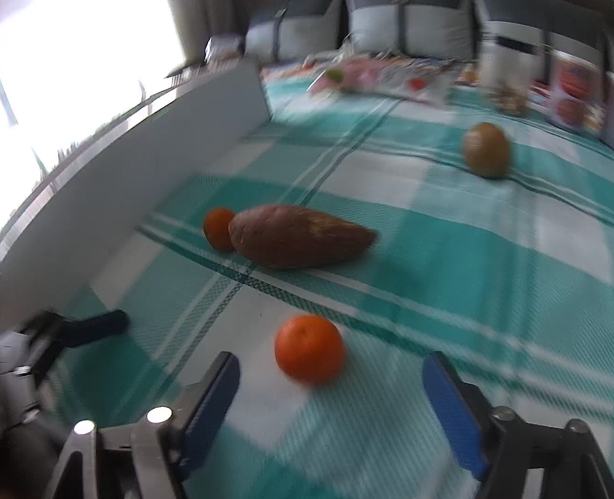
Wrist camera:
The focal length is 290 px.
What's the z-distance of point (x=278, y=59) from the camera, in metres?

1.224 metres

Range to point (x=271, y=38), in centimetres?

117.1 centimetres

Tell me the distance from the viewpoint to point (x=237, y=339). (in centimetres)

15.9 centimetres

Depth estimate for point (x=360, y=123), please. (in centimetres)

32.0 centimetres

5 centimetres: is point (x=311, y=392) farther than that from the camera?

yes

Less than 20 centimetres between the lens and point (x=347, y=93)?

no

